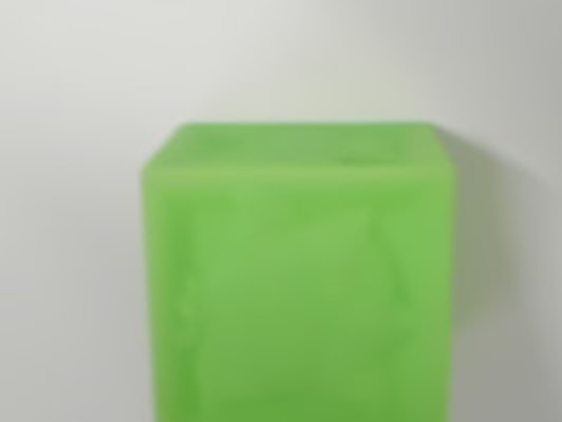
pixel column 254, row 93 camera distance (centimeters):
23
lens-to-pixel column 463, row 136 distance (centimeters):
23
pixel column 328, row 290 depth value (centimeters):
19
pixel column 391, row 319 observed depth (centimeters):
19
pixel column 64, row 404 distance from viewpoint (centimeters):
25
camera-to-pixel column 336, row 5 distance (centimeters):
23
